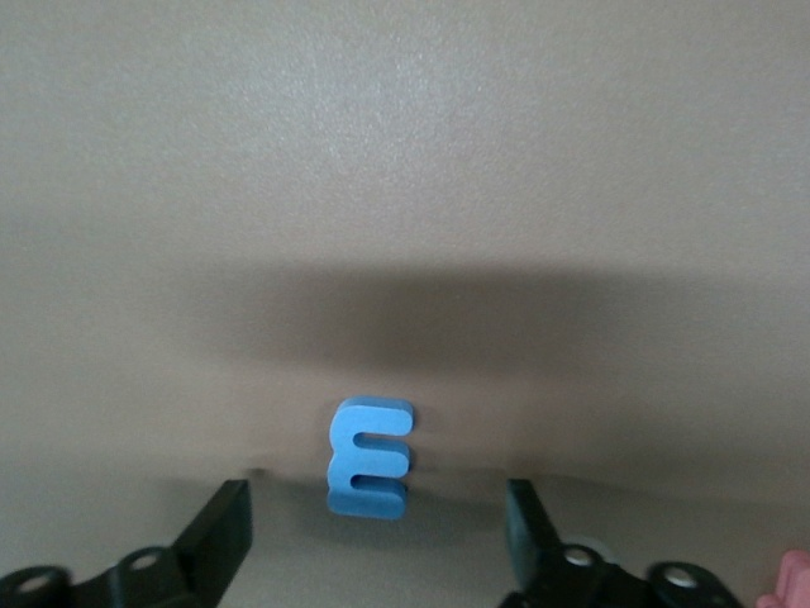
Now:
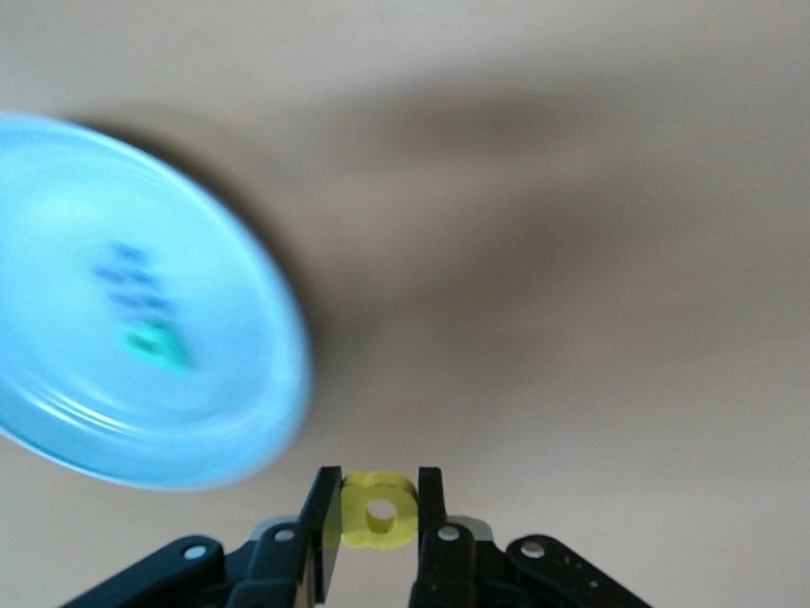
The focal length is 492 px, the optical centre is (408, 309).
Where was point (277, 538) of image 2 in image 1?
on the gripper
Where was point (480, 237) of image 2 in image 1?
out of view
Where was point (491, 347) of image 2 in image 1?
out of view
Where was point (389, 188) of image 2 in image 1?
out of view
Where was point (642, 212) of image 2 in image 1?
out of view
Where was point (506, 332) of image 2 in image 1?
out of view
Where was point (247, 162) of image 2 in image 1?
out of view
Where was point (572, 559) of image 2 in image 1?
on the gripper
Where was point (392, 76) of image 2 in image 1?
out of view
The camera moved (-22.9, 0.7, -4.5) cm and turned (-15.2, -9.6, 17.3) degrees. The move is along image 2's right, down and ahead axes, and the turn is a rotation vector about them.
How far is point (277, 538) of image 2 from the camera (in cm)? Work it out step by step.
Match in image 1: it moves with the camera, so can't triangulate
Estimated depth ~ 11.5 cm
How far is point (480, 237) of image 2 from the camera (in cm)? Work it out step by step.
Match in image 1: out of view, so can't triangulate
Estimated depth ~ 21.3 cm
